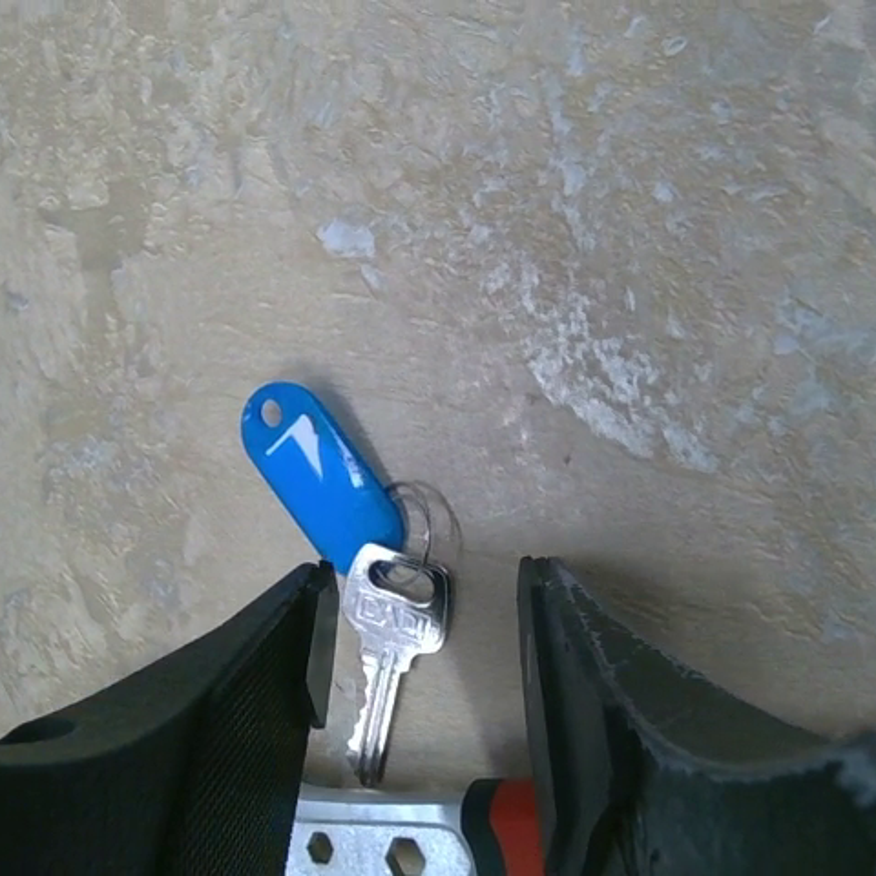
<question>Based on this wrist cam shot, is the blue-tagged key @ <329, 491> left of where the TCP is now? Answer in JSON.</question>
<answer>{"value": true}</answer>
